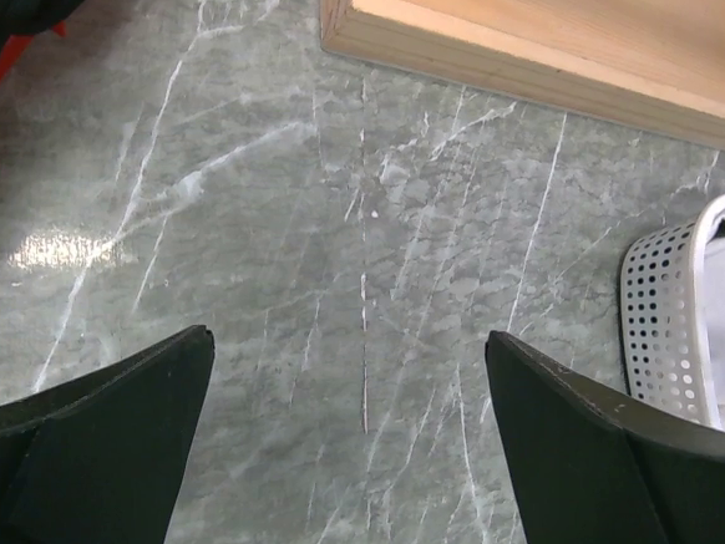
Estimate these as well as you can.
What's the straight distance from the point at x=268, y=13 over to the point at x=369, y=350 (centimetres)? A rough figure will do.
Roughly 23 centimetres in a straight line.
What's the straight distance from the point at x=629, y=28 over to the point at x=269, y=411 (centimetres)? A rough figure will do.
Roughly 49 centimetres in a straight line.
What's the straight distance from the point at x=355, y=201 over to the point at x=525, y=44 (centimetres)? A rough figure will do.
Roughly 17 centimetres in a straight line.
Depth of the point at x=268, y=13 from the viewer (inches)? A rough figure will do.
Estimated at 13 inches.
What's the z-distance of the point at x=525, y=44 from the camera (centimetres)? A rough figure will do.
About 35 centimetres from the camera.
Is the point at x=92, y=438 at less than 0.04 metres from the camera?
nope
